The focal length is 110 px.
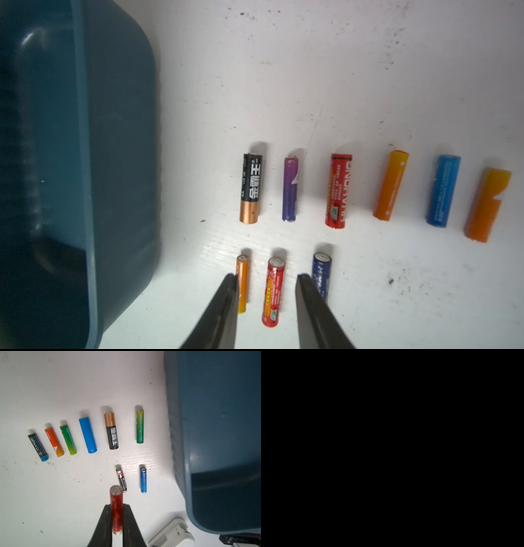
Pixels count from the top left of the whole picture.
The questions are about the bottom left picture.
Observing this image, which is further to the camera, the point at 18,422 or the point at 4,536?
the point at 4,536

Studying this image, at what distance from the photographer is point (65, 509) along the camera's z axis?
0.21m

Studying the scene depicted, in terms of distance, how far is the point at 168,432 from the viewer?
0.540 feet

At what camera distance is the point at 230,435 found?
170mm

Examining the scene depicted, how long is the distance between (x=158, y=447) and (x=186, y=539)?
15.9 cm

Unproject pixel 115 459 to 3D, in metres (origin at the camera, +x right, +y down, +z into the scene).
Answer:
(-0.025, 0.016, 0.177)

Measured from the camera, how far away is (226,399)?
0.15 metres

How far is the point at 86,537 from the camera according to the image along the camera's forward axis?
0.25 meters

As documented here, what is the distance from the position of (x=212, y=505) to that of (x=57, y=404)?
0.26 m

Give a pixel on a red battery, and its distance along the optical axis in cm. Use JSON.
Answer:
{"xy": [116, 498], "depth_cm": 7.8}

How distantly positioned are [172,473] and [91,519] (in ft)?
0.61

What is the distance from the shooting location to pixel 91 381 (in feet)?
0.44

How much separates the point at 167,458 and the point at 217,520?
95 millimetres

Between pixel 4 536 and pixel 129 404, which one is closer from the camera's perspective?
pixel 129 404

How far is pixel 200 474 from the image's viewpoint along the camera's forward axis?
0.632 feet

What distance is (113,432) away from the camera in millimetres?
147

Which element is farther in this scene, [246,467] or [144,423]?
[246,467]

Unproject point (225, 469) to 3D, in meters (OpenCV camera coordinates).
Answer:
(0.150, 0.030, 0.192)
